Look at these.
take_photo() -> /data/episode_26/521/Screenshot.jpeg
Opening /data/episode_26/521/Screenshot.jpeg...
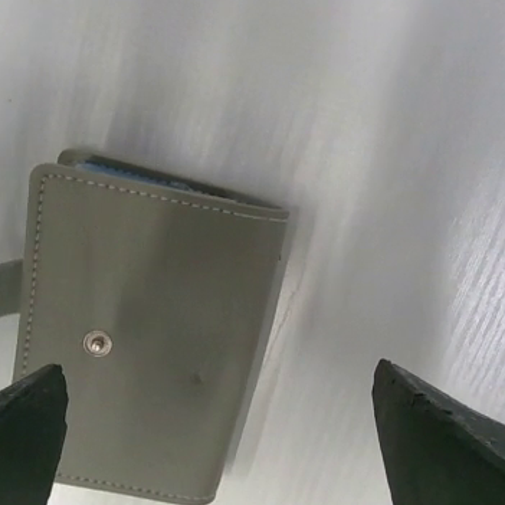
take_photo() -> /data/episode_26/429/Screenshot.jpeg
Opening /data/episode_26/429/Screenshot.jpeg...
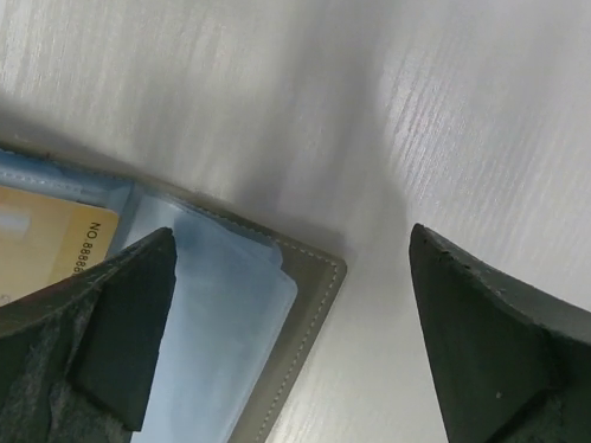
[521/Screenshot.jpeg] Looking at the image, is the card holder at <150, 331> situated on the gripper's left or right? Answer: Left
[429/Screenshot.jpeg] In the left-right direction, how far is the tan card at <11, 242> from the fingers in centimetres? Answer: Left 8.2 cm
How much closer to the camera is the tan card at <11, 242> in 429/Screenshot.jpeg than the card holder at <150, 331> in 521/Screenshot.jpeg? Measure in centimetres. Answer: 4.5 cm
